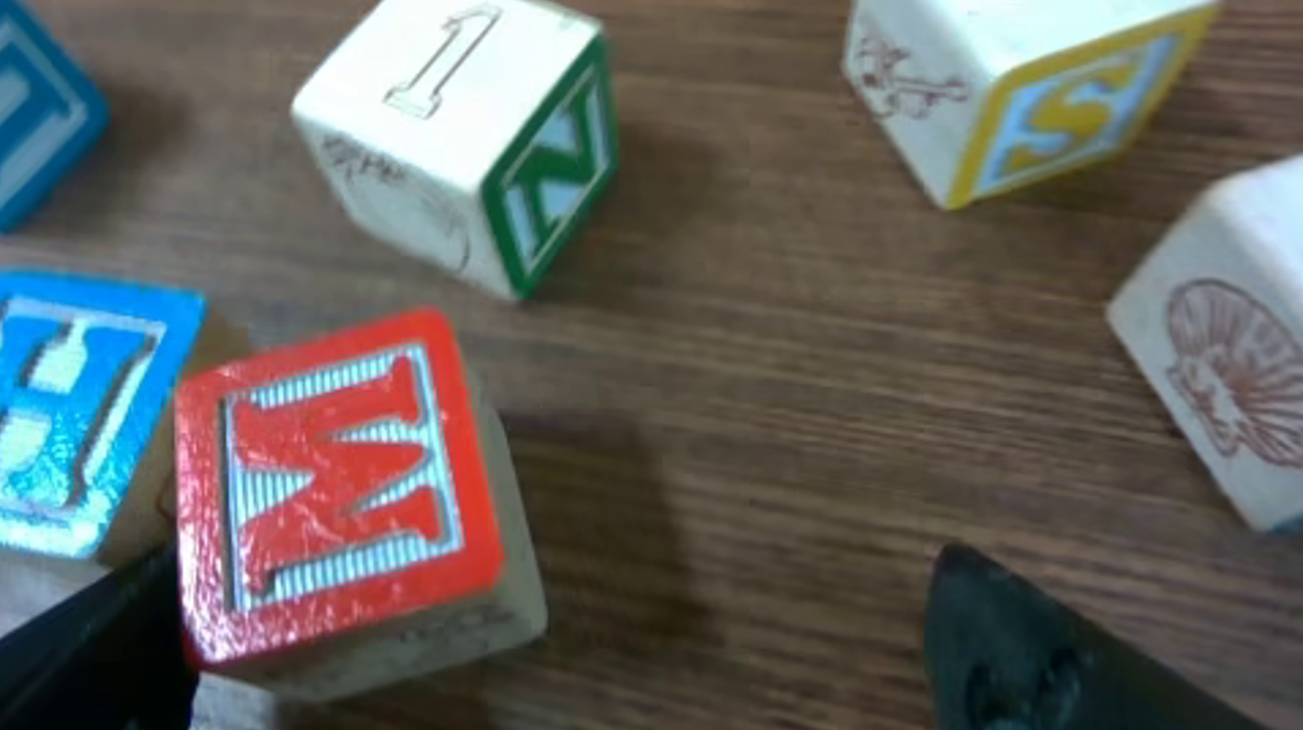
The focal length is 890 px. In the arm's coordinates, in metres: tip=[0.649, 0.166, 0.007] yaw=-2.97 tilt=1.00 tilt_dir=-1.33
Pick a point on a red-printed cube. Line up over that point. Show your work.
Red-printed cube: pixel (361, 567)
Spot straight below the gripper: (579, 625)
Error right in the picture ~ -0.018 m
Error up in the picture ~ -0.001 m
Picture right, in the arm's axes = (cos(yaw), sin(yaw)) = (cos(-2.97), sin(-2.97)) = (-0.985, -0.171)
Picture up, in the arm's axes = (-sin(yaw), cos(yaw)) = (0.171, -0.985)
Move = error right * picture right + error up * picture up = -0.018 * (-0.985, -0.171) + (-0.001) * (0.171, -0.985) = (0.018, 0.004) m
New position = tip + move = (0.649, 0.166) + (0.018, 0.004) = (0.667, 0.170) m
Length of the move = sqrt(0.018**2 + 0.004**2) = 0.018 m
Lined up already (within 0.02 m)? 0.018 < 0.02, so yes
